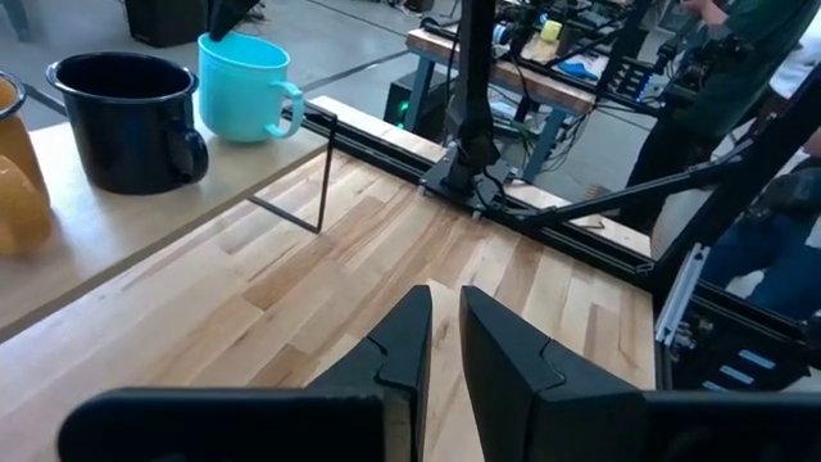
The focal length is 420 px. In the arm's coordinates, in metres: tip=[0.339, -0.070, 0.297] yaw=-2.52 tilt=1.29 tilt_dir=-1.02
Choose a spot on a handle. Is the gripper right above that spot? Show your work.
Handle: at (198, 149)
Going straight down, the gripper lands: below the image
Error right in the image ≈ -0.166 m
Error up in the image ≈ 0.238 m
Image right, in the arm's axes = (cos(yaw), sin(yaw)) = (cos(-2.52), sin(-2.52)) = (-0.813, -0.582)
Image up, in the arm's axes = (-sin(yaw), cos(yaw)) = (0.582, -0.813)
Move = error right × image right + error up × image up = -0.166 × (-0.813, -0.582) + 0.238 × (0.582, -0.813) = (0.273, -0.097) m
Goal = tip + move = (0.339, -0.070) + (0.273, -0.097) = (0.612, -0.167) m
Length of the move = √(0.273² + (-0.097)²) = 0.290 m
Lined up (within 0.02 m)? 0.290 ≥ 0.02, so no
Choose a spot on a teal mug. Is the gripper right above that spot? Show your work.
Teal mug: at (246, 85)
Going straight down, the gripper lands: below the image
Error right in the image ≈ -0.158 m
Error up in the image ≈ 0.339 m
Image right, in the arm's axes = (cos(yaw), sin(yaw)) = (cos(-2.52), sin(-2.52)) = (-0.813, -0.582)
Image up, in the arm's axes = (-sin(yaw), cos(yaw)) = (0.582, -0.813)
Move = error right × image right + error up × image up = -0.158 × (-0.813, -0.582) + 0.339 × (0.582, -0.813) = (0.326, -0.184) m
Goal = tip + move = (0.339, -0.070) + (0.326, -0.184) = (0.665, -0.254) m
Length of the move = √(0.326² + (-0.184)²) = 0.374 m
Lined up (within 0.02 m)? 0.374 ≥ 0.02, so no
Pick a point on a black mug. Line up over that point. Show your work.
Black mug: at (163, 148)
Going straight down, the gripper lands: below the image
Error right in the image ≈ -0.197 m
Error up in the image ≈ 0.243 m
Image right, in the arm's axes = (cos(yaw), sin(yaw)) = (cos(-2.52), sin(-2.52)) = (-0.813, -0.582)
Image up, in the arm's axes = (-sin(yaw), cos(yaw)) = (0.582, -0.813)
Move = error right × image right + error up × image up = -0.197 × (-0.813, -0.582) + 0.243 × (0.582, -0.813) = (0.302, -0.083) m
Goal = tip + move = (0.339, -0.070) + (0.302, -0.083) = (0.641, -0.153) m
Length of the move = √(0.302² + (-0.083)²) = 0.313 m
Already lined up (within 0.02 m)? 0.313 ≥ 0.02, so no
